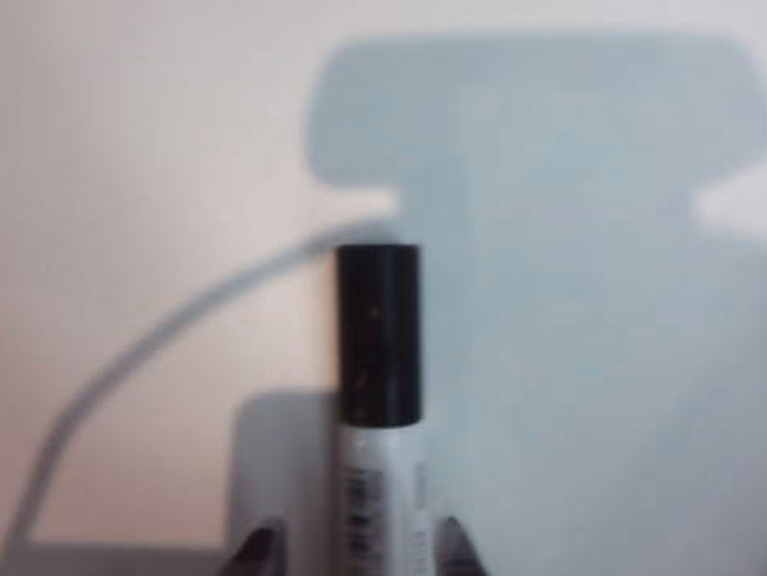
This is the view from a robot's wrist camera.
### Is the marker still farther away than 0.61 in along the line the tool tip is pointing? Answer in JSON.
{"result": true}

